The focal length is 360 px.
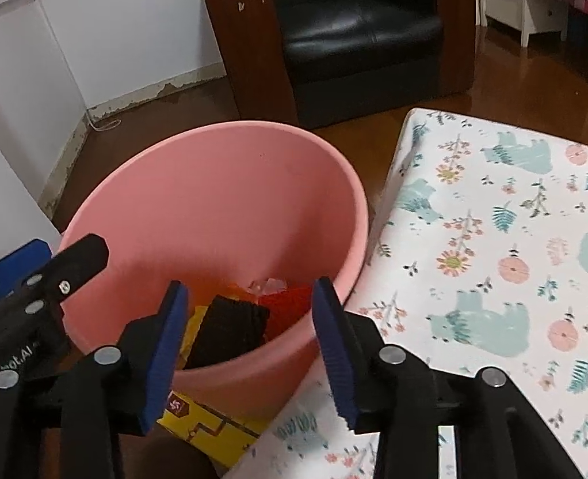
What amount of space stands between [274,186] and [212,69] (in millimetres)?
1587

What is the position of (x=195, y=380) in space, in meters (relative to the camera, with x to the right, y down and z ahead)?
(-0.046, 0.070, 0.159)

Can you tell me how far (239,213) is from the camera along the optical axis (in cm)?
35.1

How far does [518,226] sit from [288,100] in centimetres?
95.7

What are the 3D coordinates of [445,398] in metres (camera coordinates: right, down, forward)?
(0.038, 0.039, 0.075)

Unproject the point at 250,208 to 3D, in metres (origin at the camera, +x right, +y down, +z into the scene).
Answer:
(-0.043, -0.030, 0.346)

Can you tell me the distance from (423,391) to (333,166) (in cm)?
19.3

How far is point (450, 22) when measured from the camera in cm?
94.8

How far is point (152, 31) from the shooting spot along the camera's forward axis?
1.401m

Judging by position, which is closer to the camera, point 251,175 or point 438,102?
point 251,175

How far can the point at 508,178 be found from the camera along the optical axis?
0.249 m

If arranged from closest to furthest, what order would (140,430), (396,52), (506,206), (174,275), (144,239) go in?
(140,430)
(506,206)
(144,239)
(174,275)
(396,52)

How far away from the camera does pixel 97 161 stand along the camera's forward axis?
1335 mm

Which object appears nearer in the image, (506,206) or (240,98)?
(506,206)

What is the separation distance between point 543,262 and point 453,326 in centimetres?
8.6

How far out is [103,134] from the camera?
59.13 inches

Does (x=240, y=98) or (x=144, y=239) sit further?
(x=240, y=98)

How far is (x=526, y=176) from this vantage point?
24.7cm

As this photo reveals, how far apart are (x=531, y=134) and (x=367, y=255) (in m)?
0.199

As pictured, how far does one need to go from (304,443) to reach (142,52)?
1825mm

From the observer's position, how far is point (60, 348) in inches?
3.70

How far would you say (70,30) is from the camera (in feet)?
4.093

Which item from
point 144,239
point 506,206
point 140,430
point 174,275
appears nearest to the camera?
point 140,430
